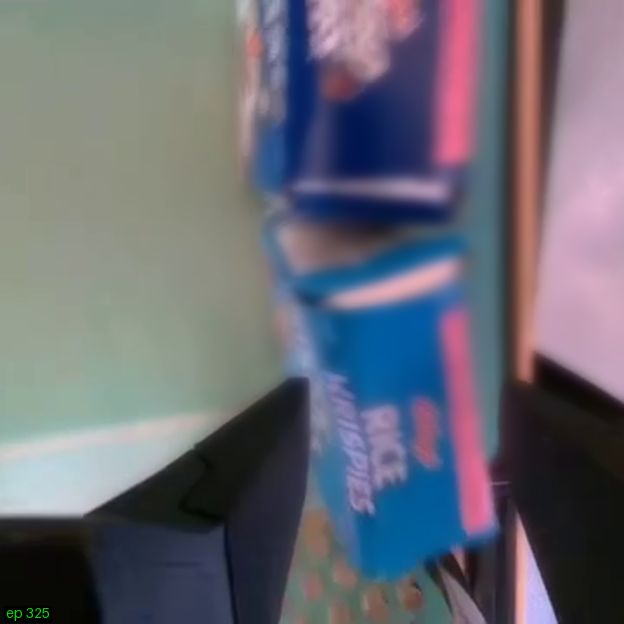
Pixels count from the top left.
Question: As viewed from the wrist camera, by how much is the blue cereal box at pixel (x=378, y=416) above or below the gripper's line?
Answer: Down 0.010m

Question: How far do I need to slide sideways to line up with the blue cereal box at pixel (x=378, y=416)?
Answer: Left 0.006m

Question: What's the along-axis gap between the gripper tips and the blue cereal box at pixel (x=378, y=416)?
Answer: 0.011m

